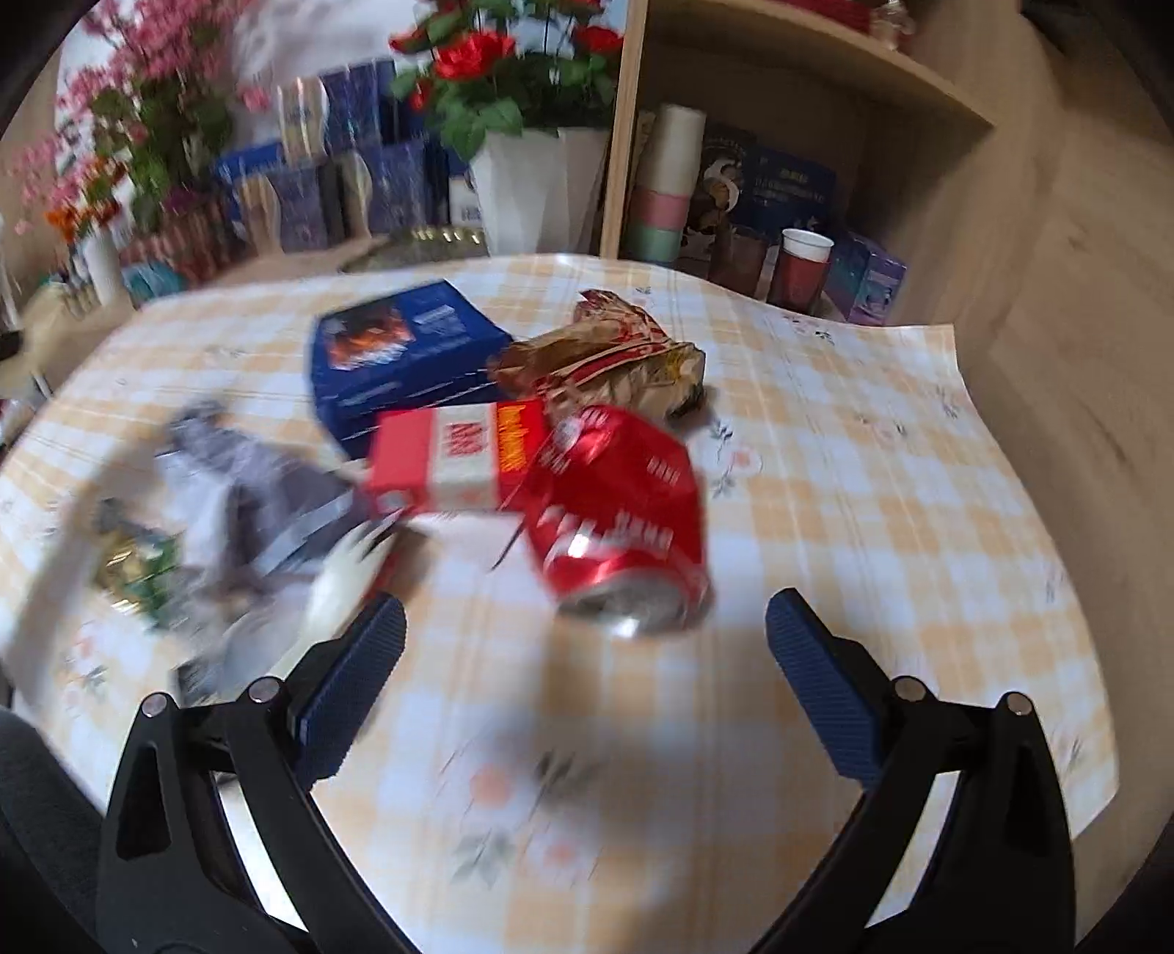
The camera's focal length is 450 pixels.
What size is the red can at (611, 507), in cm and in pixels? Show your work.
Physical span ≈ 10.6 cm
Endpoints: (598, 406), (628, 636)
Span in pixels = √((628 - 598)² + (636 - 406)²) = 232 px
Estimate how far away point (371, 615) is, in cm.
9.3
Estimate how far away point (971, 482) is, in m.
0.30
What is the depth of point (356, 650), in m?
0.08
